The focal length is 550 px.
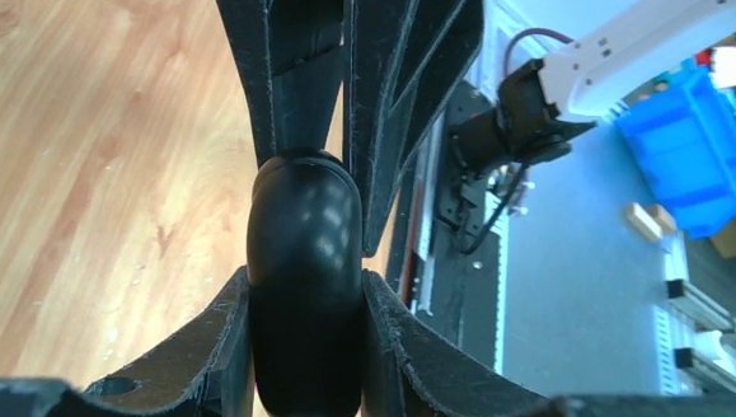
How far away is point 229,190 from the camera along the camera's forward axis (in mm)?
431

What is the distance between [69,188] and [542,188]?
57.5 cm

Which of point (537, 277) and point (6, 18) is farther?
point (537, 277)

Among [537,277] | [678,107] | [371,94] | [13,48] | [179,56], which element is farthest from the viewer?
[678,107]

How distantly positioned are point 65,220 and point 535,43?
0.728 meters

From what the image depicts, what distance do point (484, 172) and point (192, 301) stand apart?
366 mm

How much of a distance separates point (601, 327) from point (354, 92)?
694 millimetres

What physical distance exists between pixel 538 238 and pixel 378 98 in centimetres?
60.7

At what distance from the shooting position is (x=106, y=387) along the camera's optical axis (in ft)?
0.233

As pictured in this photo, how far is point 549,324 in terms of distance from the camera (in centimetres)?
65.6

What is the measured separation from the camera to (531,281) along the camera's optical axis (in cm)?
66.0

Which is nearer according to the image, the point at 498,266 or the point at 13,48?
the point at 13,48

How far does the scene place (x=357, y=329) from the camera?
0.130 metres

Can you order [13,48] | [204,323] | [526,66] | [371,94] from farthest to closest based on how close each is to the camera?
[526,66] → [13,48] → [371,94] → [204,323]

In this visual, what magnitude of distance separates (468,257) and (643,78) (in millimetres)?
233

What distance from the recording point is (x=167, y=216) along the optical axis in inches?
15.30

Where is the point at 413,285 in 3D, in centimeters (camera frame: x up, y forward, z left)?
(-7.4, 53.5, -4.3)

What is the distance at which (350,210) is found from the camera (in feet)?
0.402

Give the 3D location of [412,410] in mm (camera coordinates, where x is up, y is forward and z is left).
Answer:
(-30, 83, -7)

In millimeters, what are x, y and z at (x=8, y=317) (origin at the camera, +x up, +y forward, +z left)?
(-64, 304, 212)

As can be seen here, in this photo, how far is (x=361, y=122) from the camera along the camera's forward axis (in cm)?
13.0

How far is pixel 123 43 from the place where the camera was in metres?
0.407

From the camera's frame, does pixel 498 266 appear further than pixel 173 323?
Yes
